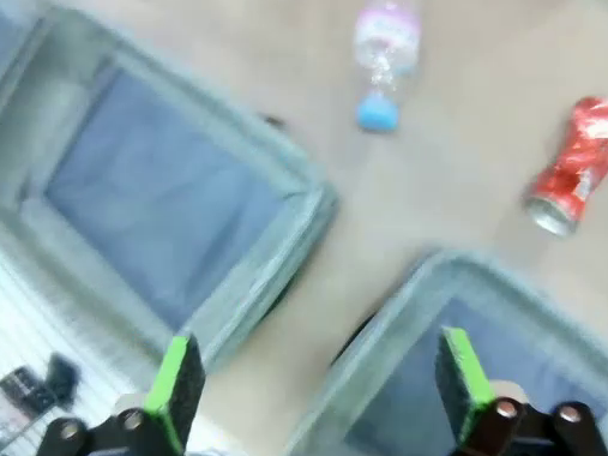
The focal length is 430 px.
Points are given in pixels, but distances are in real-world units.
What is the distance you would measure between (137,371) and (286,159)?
205mm

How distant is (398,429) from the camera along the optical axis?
34.4cm

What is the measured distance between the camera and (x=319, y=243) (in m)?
0.372

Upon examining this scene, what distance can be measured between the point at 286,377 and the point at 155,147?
24.3 cm

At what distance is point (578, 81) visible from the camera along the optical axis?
1.149 ft

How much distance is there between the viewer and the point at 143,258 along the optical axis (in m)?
0.385

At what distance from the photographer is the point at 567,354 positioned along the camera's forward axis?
0.321m

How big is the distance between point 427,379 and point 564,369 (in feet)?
0.418

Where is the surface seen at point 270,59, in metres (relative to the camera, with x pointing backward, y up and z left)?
(-0.388, 0.159, 0.032)

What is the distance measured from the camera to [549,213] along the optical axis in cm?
33.2

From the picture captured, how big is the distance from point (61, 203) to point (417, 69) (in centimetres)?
37.5

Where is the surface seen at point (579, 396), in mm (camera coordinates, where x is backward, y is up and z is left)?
(-317, -153, -250)

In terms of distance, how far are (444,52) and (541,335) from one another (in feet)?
0.884

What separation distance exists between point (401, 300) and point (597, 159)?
215 millimetres

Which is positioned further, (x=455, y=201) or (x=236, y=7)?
(x=236, y=7)

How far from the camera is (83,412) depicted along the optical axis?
0.542 meters

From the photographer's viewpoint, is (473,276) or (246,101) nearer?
(473,276)

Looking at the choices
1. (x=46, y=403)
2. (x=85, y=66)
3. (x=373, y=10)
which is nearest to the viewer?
(x=373, y=10)

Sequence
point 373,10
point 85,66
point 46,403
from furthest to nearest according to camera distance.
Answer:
point 46,403 → point 85,66 → point 373,10

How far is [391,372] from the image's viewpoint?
13.72 inches

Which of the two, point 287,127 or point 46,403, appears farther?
point 46,403

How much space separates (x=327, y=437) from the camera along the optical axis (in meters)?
0.346

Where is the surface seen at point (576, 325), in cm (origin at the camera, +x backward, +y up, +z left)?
(-25.7, -6.8, -19.0)
